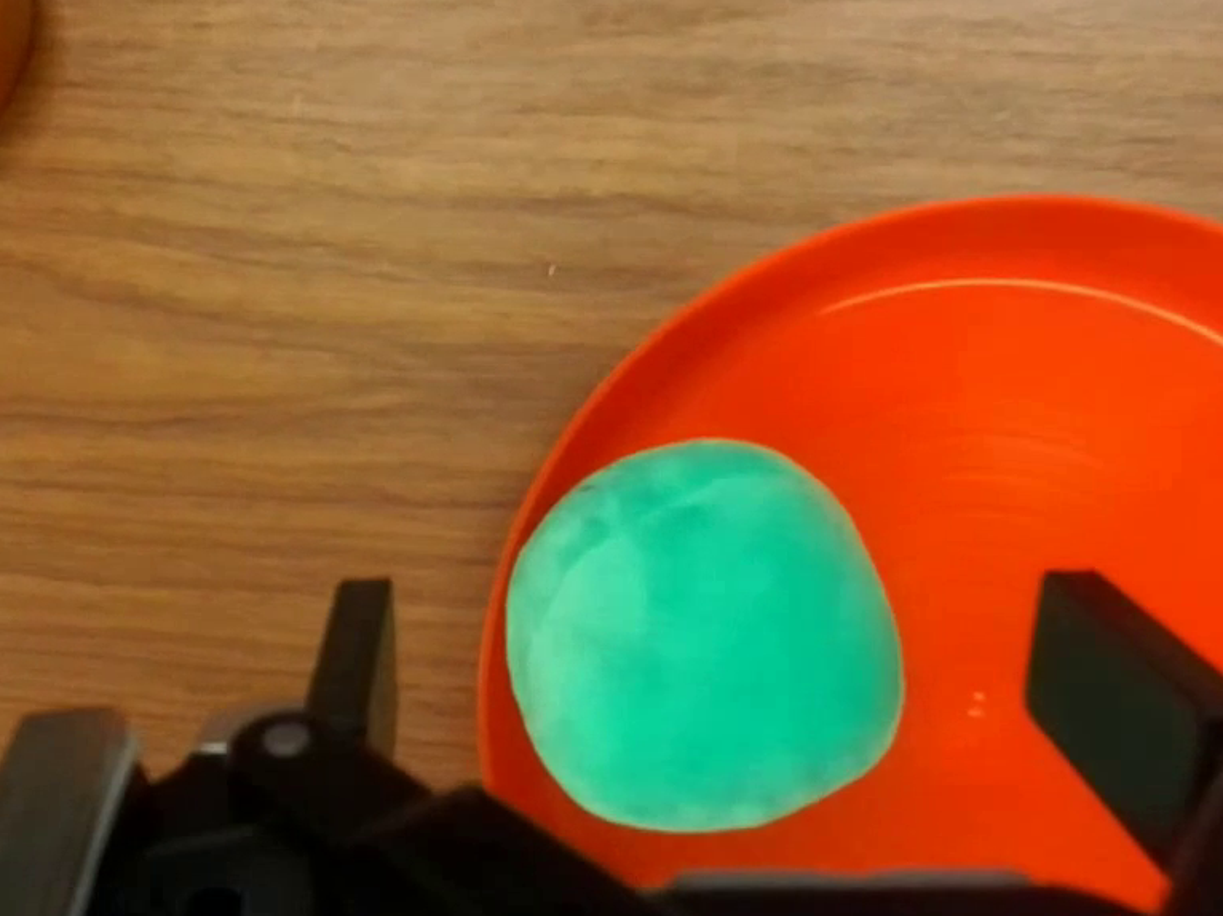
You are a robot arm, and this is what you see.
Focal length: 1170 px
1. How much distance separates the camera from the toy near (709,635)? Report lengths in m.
0.192 m, roughly.
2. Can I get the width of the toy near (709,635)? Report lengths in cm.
About 6.6 cm, judging by the image.
